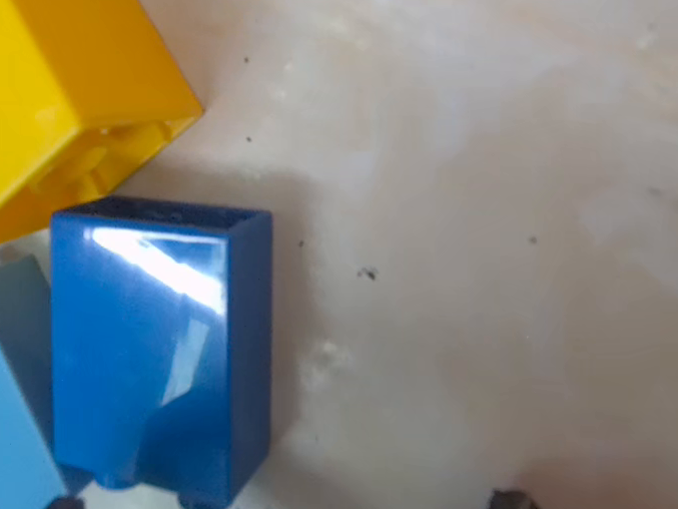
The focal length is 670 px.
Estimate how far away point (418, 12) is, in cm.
9.7
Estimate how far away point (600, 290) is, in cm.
9.2
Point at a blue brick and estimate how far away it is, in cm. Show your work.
Position in the image: (158, 269)
Edge pixels: (53, 353), (270, 356)
Size in the image = sqrt((270 - 53)^2 + (356 - 353)^2) = 217 px
Actual size ≈ 3.4 cm
Distance = focal length * actual size / size in the image = 670 * 3.4 / 217 = 10.5 cm
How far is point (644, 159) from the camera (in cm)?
8.9
